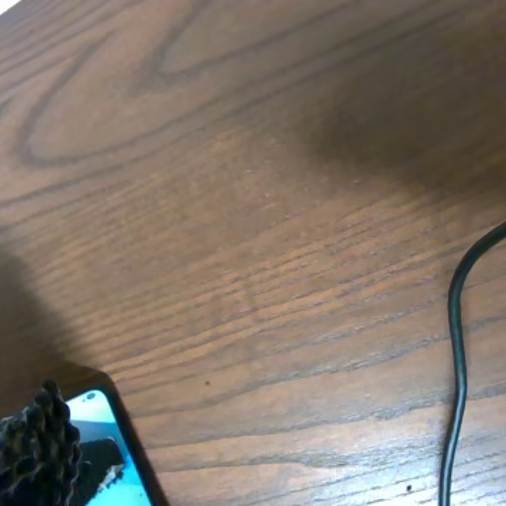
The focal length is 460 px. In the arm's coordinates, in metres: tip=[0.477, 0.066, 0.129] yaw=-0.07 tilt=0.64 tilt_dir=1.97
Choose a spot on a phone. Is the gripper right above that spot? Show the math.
Phone: at (124, 484)
Going straight down, the gripper lands at: (372, 358)
Gap right in the image ≈ -0.137 m
Gap up in the image ≈ -0.074 m
Image right, in the arm's axes = (cos(yaw), sin(yaw)) = (cos(-0.07), sin(-0.07)) = (0.998, -0.070)
Image up, in the arm's axes = (-sin(yaw), cos(yaw)) = (0.070, 0.998)
Move = gap right × image right + gap up × image up = -0.137 × (0.998, -0.070) + (-0.074) × (0.070, 0.998) = (-0.142, -0.064) m
New position = tip + move = (0.477, 0.066) + (-0.142, -0.064) = (0.335, 0.002) m
Length of the move = √((-0.142)² + (-0.064)²) = 0.156 m
Lined up (within 0.02 m)? 0.156 ≥ 0.02, so no
